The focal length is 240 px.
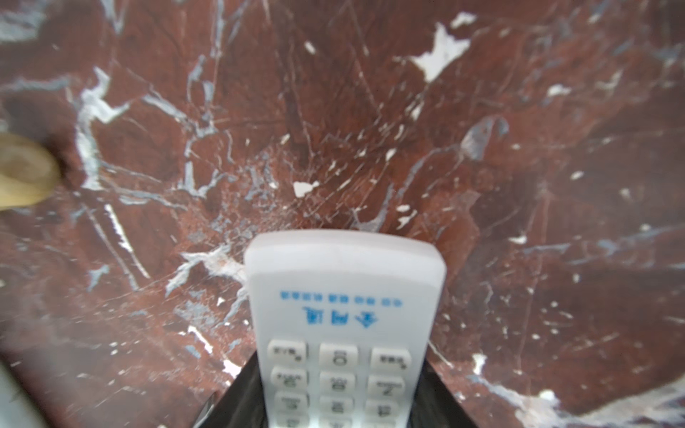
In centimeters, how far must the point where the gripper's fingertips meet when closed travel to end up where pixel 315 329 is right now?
4.1

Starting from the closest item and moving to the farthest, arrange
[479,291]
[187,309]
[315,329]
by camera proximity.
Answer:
1. [315,329]
2. [479,291]
3. [187,309]

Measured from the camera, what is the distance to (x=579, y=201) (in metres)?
0.07

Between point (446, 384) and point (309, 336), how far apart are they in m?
0.07

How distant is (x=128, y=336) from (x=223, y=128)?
0.12 metres

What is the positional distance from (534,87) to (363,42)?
0.143 ft

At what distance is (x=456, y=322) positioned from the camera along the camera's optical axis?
0.09 metres

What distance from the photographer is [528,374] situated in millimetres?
90

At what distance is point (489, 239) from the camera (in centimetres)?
7.4

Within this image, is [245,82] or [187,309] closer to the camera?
[245,82]

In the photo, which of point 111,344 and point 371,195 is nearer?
point 371,195

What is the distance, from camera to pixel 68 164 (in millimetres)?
89

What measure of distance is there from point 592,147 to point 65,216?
181 millimetres

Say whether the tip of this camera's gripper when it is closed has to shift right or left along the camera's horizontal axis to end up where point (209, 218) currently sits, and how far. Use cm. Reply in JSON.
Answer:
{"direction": "left", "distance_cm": 4.4}

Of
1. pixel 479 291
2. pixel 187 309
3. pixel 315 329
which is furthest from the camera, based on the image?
pixel 187 309

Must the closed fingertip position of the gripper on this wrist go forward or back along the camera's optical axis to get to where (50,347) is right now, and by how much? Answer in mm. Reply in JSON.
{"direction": "forward", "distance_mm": 41}

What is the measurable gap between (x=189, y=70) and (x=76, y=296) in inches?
4.75

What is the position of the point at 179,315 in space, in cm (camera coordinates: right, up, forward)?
(-6.9, -4.2, 10.9)

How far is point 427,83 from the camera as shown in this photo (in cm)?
6.3

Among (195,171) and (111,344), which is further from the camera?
(111,344)

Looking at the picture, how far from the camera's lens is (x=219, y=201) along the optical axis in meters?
0.09

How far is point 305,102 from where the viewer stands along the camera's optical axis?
69 millimetres

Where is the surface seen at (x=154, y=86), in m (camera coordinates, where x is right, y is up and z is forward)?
(-0.055, 0.037, 0.074)

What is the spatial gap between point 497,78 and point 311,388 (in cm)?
9.1

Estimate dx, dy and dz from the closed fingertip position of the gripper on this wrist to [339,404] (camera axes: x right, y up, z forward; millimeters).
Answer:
(3, -1, -25)

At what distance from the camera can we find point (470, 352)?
0.09 meters

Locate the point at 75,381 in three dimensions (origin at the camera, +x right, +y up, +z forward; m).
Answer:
(-0.155, -0.093, 0.144)
